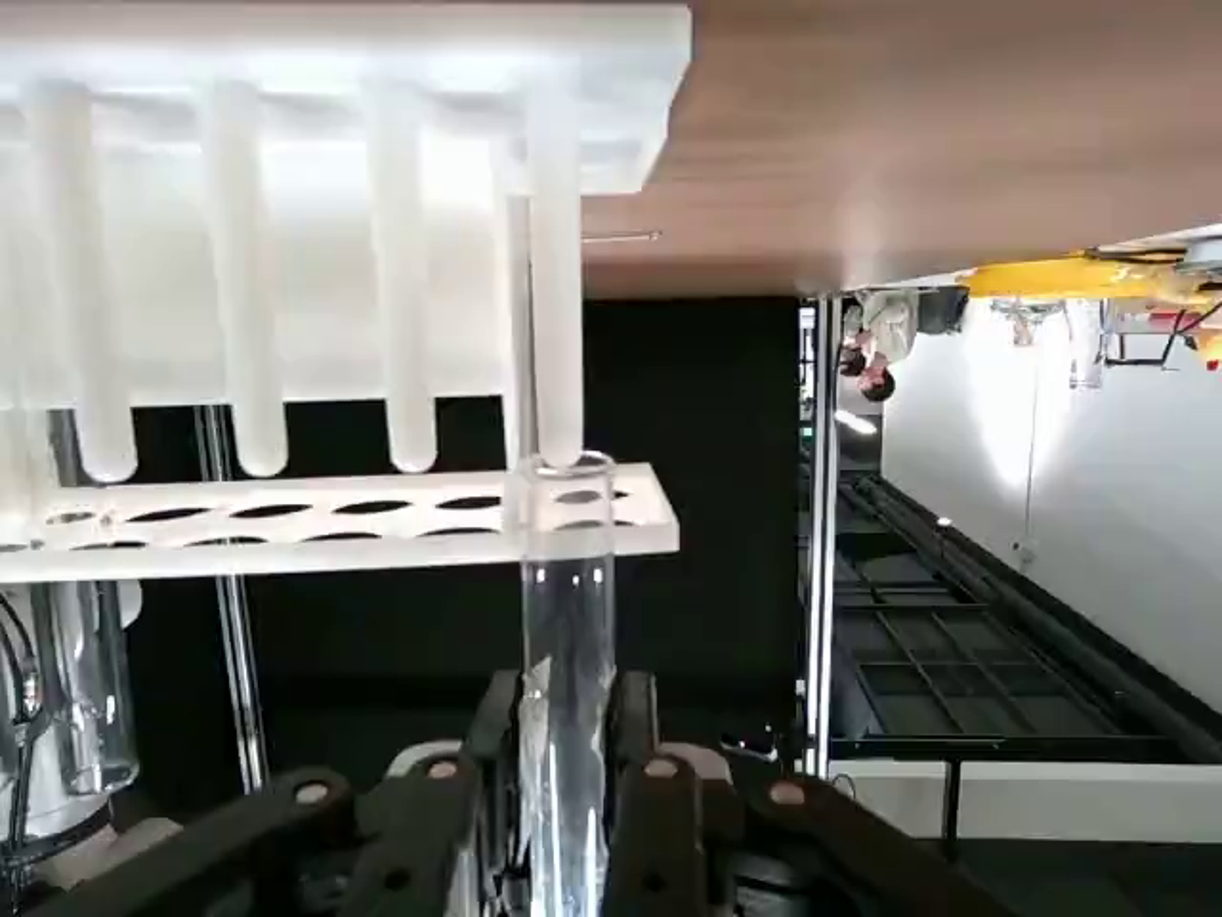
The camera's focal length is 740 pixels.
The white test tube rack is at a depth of 138 mm.
